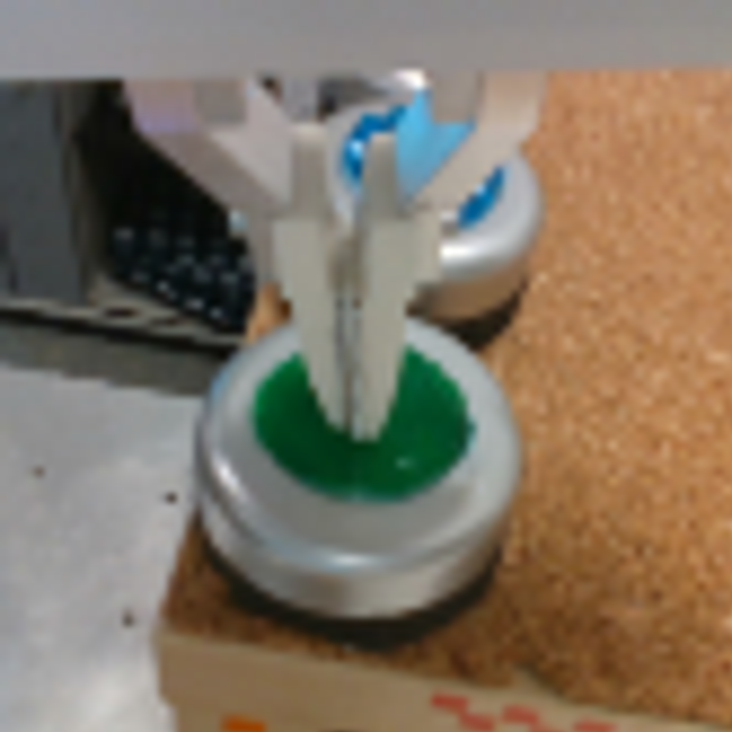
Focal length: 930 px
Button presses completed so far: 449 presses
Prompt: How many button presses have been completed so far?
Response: So far, 449 presses have been completed.

Prompt: How far away from the viewer does the round green button at (348, 445) sit?
Response: about 18.1 centimetres

Prompt: Is the spot at pixel (665, 171) farther from the camera than the spot at pixel (180, 348), or is it the other way around?
Response: the spot at pixel (180, 348)

Prompt: The spot at pixel (709, 568) — depth?
Response: about 21.5 centimetres

Prompt: Find the depth of the cork-surfaced box at (551, 577).
Response: about 20.9 centimetres

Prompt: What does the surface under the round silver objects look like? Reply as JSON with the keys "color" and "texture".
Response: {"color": "brown", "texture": "speckled, like cork"}

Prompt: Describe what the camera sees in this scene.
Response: A pale gripper with its two fingers close together is over a round silver object with a green center. Behind it is a similar silver object with a blue center, partly hidden by the gripper. Both are near the left edge of a brown, speckled surface, with a grey area and some dark items off to the left.

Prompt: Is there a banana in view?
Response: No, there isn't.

